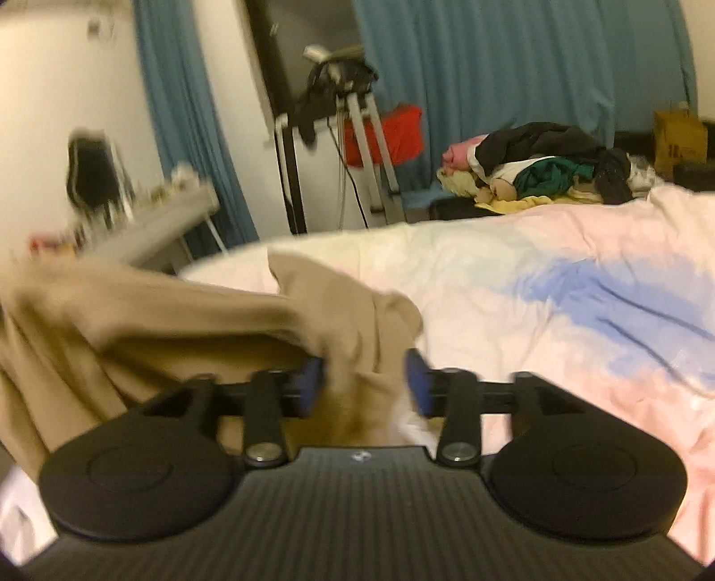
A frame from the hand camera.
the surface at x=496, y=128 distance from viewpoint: 135 centimetres
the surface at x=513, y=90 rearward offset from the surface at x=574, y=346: 94 centimetres
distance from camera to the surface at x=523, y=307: 37 centimetres
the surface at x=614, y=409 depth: 21 centimetres
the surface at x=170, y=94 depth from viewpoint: 152 centimetres
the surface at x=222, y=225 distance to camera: 190 centimetres
